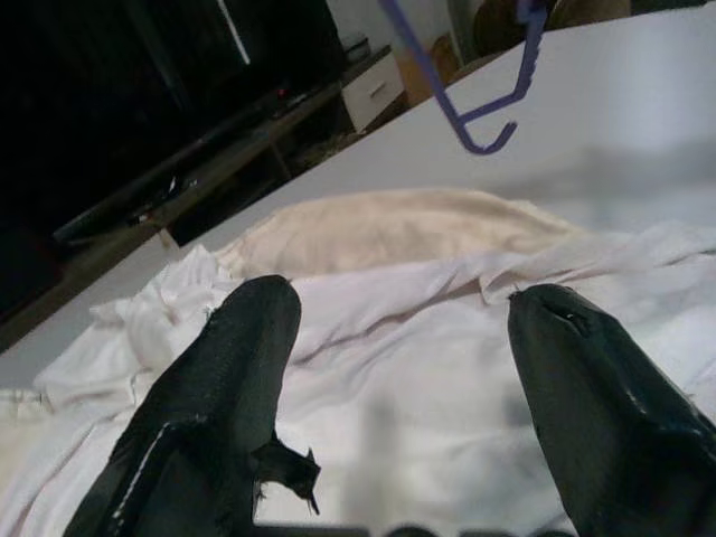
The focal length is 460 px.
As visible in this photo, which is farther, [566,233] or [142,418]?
[566,233]

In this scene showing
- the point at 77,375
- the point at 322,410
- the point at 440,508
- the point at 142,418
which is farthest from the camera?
the point at 77,375

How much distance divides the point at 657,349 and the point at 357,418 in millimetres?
131

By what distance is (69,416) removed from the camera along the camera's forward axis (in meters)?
0.304

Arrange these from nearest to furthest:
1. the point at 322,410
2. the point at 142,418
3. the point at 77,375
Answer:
1. the point at 142,418
2. the point at 322,410
3. the point at 77,375

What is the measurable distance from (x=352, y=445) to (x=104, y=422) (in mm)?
184

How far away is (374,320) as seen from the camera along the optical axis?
27.9cm

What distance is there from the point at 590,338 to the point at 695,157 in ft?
1.080

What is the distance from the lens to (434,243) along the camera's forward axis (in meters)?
0.337

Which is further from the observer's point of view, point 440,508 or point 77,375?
point 77,375

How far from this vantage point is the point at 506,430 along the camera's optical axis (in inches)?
7.00

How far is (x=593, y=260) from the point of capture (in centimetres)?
24.6

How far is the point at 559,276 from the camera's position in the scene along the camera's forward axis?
0.796ft

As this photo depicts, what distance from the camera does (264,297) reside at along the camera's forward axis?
90mm

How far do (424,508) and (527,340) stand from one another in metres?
0.105

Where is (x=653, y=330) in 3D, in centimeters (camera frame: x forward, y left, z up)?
(18.5, -11.9, -2.5)

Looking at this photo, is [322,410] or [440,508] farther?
[322,410]

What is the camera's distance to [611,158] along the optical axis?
366mm

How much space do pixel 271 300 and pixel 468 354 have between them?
0.152 meters

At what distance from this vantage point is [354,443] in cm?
20.6

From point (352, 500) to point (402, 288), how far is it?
14.0cm

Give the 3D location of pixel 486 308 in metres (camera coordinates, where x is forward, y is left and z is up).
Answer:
(0.253, -0.068, -0.021)

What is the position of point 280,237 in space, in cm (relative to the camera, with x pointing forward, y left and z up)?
(43.1, 7.9, 3.0)
